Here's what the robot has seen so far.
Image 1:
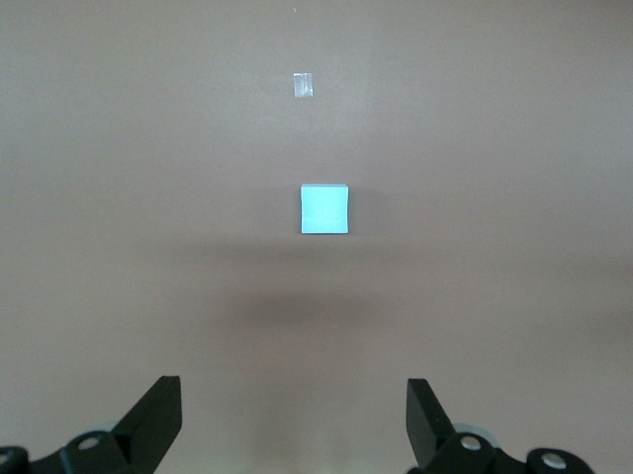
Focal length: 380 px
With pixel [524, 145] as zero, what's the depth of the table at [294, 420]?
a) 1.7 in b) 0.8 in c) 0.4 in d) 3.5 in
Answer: d
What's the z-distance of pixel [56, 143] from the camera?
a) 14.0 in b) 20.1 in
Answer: b
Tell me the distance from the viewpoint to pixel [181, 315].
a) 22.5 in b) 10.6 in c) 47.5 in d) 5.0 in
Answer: a
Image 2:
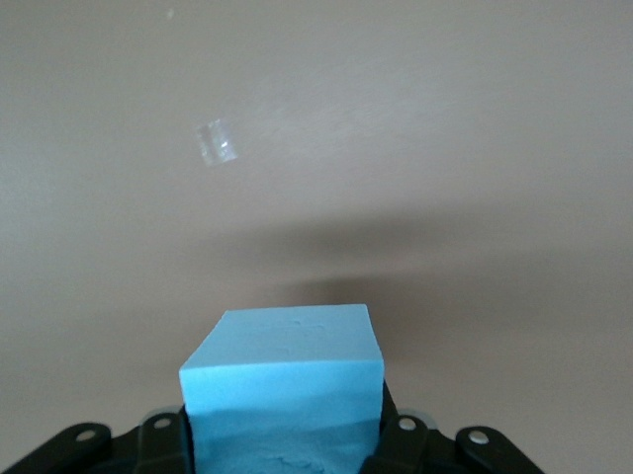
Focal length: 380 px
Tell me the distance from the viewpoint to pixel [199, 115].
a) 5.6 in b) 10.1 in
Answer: b
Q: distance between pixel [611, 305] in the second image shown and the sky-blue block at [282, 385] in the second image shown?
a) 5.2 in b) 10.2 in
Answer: b
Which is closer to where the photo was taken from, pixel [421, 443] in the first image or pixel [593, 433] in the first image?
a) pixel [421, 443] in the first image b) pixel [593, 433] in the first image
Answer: a
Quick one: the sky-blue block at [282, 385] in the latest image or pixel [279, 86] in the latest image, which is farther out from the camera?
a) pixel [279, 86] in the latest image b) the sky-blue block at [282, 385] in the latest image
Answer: a
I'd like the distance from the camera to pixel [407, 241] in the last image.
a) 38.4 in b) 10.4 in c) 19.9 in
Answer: b
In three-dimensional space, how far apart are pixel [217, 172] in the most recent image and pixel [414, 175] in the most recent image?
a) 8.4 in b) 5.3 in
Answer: b
